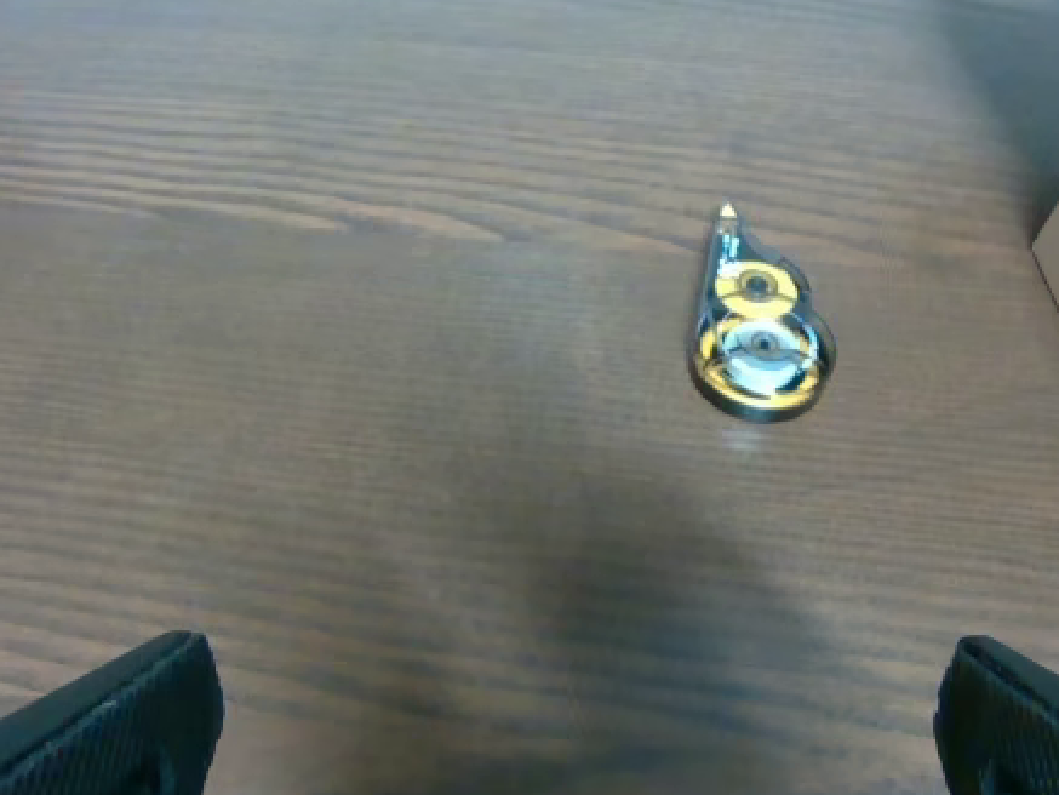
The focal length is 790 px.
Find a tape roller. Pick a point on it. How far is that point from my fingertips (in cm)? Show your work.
Where the fingertips would meet: at (566, 680), depth ≈ 9.5 cm
Tape roller: at (764, 347), depth ≈ 25.8 cm
Ahead = object depth − fingertip depth = 25.8 − 9.5 = 16.3 cm
Right of the fingertips ≈ 6.3 cm
Down from the fingertips ≈ -5.1 cm
Straight-line distance = √(ahead² + right² + down²) = √(16.3² + 6.3² + (-5.1)²) = 18.2 cm
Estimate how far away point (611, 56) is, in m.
0.39
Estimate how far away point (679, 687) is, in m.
0.20
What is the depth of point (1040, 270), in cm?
30.2
